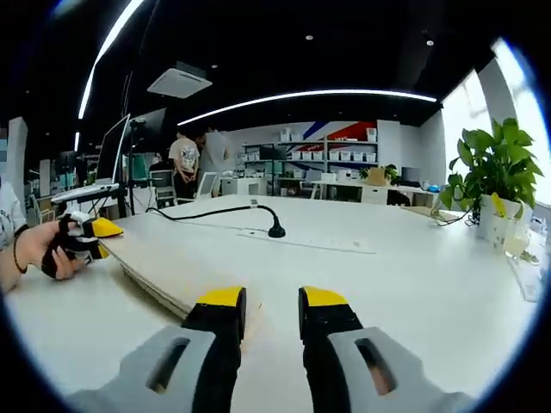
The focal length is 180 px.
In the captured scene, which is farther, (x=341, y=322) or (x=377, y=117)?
(x=377, y=117)

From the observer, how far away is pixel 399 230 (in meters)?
0.400

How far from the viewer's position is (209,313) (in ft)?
0.236

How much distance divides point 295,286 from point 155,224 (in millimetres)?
443

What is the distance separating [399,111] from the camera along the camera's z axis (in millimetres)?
3488

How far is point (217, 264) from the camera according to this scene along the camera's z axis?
260 millimetres

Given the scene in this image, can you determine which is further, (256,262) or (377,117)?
(377,117)

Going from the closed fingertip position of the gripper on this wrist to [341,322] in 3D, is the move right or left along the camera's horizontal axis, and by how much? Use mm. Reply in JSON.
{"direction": "right", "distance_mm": 19}

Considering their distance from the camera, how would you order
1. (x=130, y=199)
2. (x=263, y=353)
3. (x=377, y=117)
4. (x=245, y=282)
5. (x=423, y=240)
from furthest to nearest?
(x=377, y=117) → (x=130, y=199) → (x=423, y=240) → (x=245, y=282) → (x=263, y=353)

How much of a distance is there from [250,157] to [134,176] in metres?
4.053

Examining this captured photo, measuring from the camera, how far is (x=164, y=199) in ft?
7.986

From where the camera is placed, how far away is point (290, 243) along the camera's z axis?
13.75 inches

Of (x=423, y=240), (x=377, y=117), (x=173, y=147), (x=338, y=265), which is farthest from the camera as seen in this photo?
(x=377, y=117)

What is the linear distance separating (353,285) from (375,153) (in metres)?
4.810

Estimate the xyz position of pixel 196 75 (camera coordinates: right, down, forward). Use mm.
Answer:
(-1224, -2112, 2185)

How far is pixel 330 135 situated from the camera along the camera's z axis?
14.922 ft

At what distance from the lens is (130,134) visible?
1291mm

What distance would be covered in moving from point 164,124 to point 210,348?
6.308 feet

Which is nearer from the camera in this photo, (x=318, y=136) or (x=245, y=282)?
(x=245, y=282)

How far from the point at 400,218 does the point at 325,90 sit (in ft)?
10.881

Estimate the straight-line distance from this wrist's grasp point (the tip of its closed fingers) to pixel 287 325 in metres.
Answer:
0.059

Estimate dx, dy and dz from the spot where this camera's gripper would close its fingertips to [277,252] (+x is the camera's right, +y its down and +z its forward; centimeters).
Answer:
(-0.3, 2.6, 18.2)

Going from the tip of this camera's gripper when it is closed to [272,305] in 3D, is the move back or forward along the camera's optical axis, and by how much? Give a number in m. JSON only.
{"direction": "forward", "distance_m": 0.046}

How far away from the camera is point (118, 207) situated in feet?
1.839

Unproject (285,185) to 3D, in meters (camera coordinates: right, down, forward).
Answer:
(0.348, -0.563, 4.943)

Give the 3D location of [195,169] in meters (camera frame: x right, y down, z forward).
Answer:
(-1.206, -0.575, 2.609)

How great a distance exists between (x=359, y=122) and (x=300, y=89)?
6.490 feet
